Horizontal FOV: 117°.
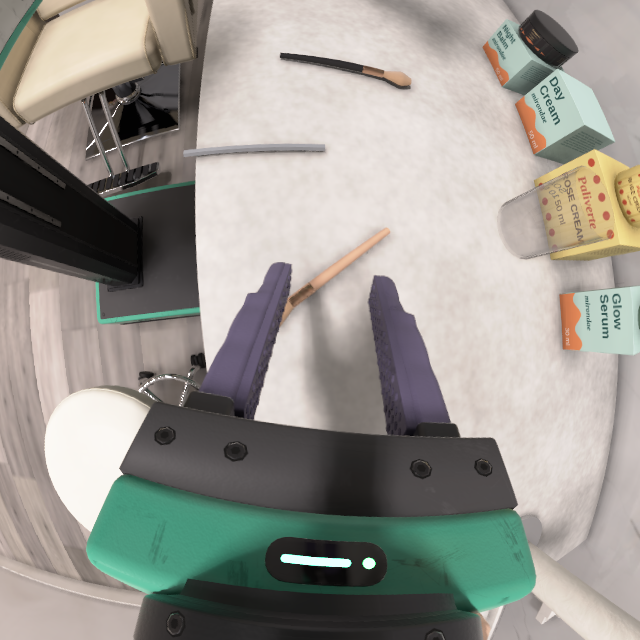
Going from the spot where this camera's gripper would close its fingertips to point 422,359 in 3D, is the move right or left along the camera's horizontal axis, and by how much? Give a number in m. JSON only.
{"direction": "right", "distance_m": 0.030}

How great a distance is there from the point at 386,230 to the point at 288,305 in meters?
0.124

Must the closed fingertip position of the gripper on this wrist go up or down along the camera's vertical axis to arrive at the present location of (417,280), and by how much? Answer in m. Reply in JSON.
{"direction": "up", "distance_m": 0.022}

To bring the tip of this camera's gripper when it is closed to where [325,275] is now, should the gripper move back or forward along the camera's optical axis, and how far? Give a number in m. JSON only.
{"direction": "forward", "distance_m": 0.123}

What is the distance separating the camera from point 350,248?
306 mm

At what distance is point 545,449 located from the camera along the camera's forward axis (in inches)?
13.72

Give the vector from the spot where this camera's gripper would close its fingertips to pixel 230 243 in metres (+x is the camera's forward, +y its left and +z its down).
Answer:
(0.122, 0.093, -0.054)

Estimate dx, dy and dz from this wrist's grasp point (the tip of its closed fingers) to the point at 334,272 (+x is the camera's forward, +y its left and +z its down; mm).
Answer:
(125, -8, -25)

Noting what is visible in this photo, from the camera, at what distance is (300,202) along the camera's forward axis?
0.299 meters

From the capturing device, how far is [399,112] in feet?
1.046

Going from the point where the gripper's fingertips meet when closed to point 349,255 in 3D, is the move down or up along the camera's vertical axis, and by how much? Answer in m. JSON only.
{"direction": "up", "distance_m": 0.042}

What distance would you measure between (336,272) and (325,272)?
11 mm

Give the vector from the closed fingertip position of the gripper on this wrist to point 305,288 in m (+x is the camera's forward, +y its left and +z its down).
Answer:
(0.120, 0.019, -0.009)

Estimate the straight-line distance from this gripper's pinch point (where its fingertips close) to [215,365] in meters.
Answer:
0.092

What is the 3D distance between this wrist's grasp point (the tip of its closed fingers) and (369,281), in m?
0.150

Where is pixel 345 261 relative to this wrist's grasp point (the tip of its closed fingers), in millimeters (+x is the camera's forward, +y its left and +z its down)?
(127, -18, -36)

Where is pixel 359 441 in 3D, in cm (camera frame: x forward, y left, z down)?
(6.1, -0.8, 2.5)

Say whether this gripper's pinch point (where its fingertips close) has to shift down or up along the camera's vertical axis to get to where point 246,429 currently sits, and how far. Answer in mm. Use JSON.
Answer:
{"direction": "down", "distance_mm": 42}

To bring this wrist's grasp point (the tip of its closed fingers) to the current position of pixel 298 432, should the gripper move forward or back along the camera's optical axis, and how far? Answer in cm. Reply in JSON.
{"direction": "back", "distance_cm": 10.5}
